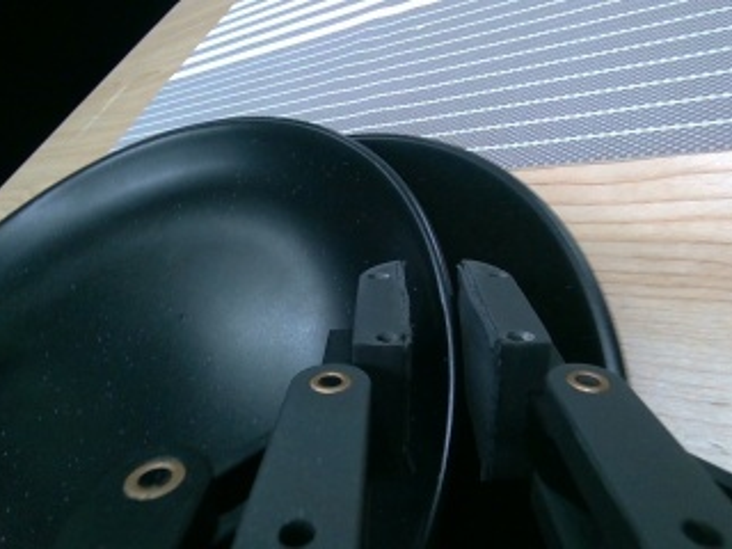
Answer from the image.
What distance separates the grey striped placemat at pixel column 591, row 92 from the camera?
A) 28.7 centimeters
B) 43.5 centimeters
C) 65.7 centimeters
D) 19.0 centimeters
Answer: D
Estimate the camera's range to the top black plate at pixel column 170, row 332.
A) 18.0 centimeters
B) 12.2 centimeters
C) 38.8 centimeters
D) 26.4 centimeters
Answer: A
Camera-to-spot at column 554, row 108 range?
A) 19.5 centimeters
B) 38.3 centimeters
Answer: A
How far is the spot at column 659, row 165 from where the picture was taken?
A) 15.6 centimeters
B) 7.4 centimeters
Answer: A
Does the spot at column 378, row 216 lie beyond 6 centimeters of the camera?
A) Yes
B) No
Answer: A
Camera distance of the spot at column 586, row 245?
A) 10.3 centimeters
B) 7.0 centimeters
C) 15.2 centimeters
Answer: C
